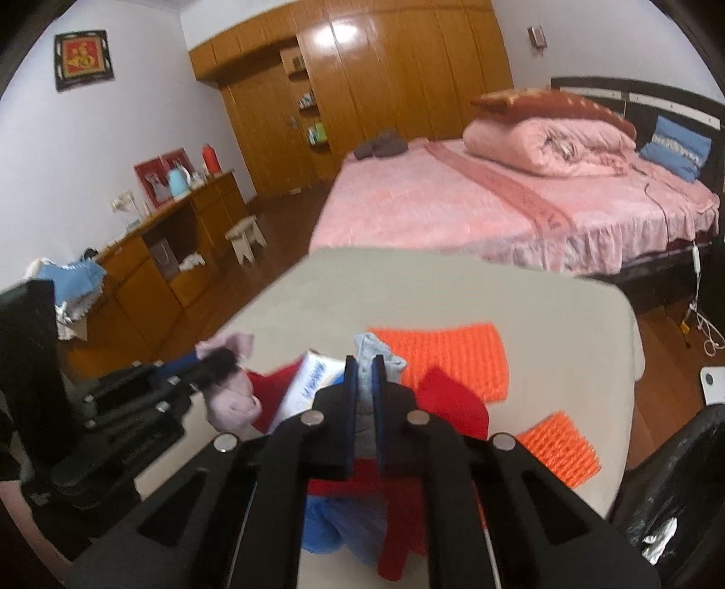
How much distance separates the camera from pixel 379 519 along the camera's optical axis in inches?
5.39

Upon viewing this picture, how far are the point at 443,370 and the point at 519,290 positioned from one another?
6.75 inches

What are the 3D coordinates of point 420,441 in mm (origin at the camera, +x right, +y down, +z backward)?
(17, 43, -74)

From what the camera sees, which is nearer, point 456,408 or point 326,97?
point 456,408

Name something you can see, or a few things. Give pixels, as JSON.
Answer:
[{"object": "grey sock", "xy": [365, 371]}, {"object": "black bag", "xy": [670, 488]}]

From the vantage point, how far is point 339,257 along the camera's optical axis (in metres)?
0.522

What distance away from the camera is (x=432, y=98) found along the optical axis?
243.0 cm

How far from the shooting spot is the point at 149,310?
1.197 m

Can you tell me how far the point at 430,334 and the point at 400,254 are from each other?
21.5 cm

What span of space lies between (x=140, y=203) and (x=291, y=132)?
2.233 metres

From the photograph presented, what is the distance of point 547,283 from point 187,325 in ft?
5.500

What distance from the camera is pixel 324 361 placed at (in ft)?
0.872

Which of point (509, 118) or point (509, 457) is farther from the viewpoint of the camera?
point (509, 118)

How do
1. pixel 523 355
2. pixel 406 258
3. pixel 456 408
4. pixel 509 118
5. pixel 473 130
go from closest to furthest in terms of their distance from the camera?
pixel 456 408, pixel 523 355, pixel 406 258, pixel 509 118, pixel 473 130

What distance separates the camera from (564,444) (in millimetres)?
151

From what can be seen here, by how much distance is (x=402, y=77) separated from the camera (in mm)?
2292

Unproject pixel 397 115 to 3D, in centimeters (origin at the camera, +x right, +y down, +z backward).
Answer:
(36.7, -200.1, -256.9)

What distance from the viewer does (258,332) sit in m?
0.397
